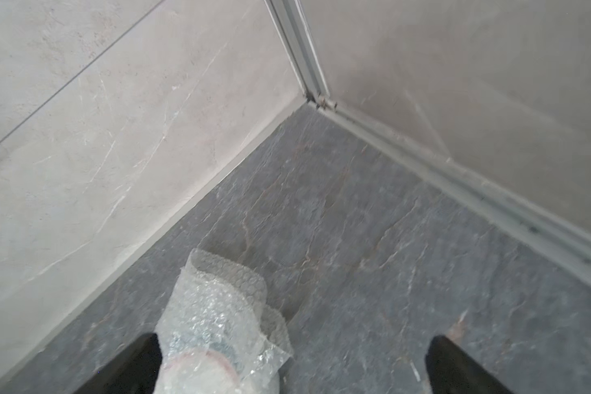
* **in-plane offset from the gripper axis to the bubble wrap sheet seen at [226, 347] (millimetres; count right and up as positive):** -78, -173
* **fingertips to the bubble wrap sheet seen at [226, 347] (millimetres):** 226
